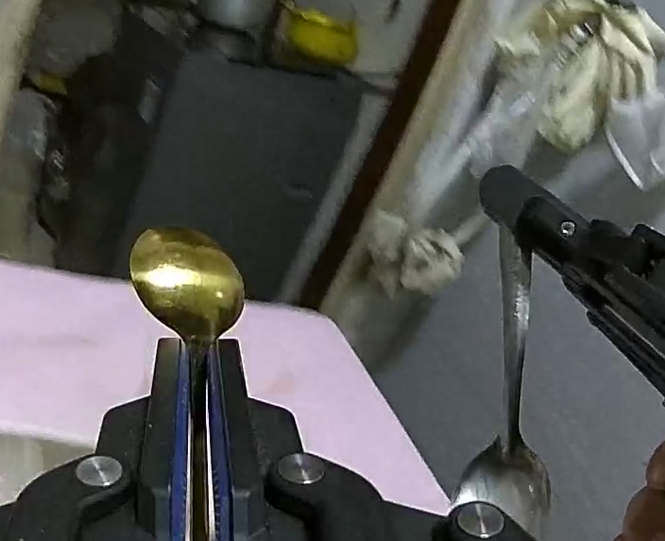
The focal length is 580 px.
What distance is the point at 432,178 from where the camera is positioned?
3.215 feet

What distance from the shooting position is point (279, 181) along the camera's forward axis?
134.9cm

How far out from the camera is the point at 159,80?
113.7cm

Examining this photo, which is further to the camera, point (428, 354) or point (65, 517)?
point (428, 354)

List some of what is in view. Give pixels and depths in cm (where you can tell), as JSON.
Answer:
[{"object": "silver spoon", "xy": [512, 399]}, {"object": "pink table", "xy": [54, 352], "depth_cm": 40.4}, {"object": "gold spoon", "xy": [188, 283], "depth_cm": 11.9}]

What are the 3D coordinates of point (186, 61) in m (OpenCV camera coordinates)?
(-0.276, -0.408, 1.058)

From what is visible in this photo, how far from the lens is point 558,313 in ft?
2.942

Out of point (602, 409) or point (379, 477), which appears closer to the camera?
point (379, 477)

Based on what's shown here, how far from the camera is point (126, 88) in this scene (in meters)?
1.283

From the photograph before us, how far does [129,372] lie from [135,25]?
1120 millimetres

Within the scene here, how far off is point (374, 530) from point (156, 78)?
1.222 m

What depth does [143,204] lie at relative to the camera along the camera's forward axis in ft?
3.922

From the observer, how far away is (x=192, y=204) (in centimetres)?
125.8

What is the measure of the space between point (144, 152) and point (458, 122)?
0.653 meters

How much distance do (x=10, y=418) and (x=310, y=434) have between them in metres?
0.245

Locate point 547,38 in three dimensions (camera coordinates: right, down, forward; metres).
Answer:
(0.360, -0.349, 0.834)

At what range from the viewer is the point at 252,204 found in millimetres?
1347

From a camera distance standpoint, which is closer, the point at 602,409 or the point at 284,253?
the point at 602,409
